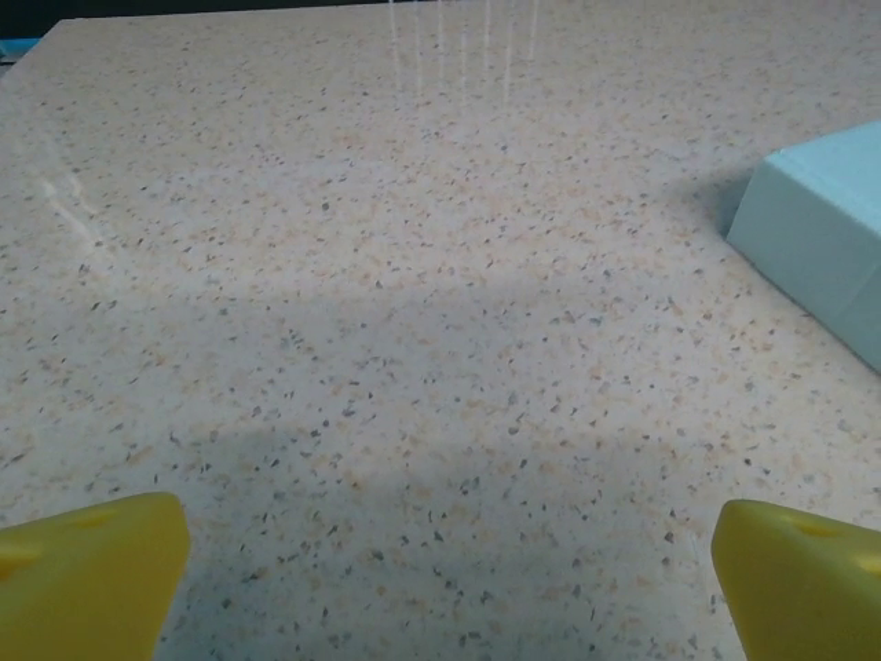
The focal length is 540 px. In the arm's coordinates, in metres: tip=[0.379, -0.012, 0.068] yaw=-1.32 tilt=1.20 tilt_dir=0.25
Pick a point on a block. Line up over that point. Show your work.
Block: pixel (805, 223)
Going straight down, the gripper lands at: (450, 613)
Gap right in the picture ≈ 0.124 m
Gap up in the picture ≈ 0.116 m
Picture right, in the arm's axes = (cos(yaw), sin(yaw)) = (cos(-1.32), sin(-1.32)) = (0.248, -0.969)
Picture up, in the arm's axes = (-sin(yaw), cos(yaw)) = (0.969, 0.248)
Move = gap right * picture right + gap up * picture up = 0.124 * (0.248, -0.969) + 0.116 * (0.969, 0.248) = (0.143, -0.091) m
New position = tip + move = (0.379, -0.012) + (0.143, -0.091) = (0.522, -0.103) m
Length of the move = sqrt(0.143^2 + (-0.091)^2) = 0.169 m
Lined up before the move (within 0.02 m)? 0.169 >= 0.02, so no
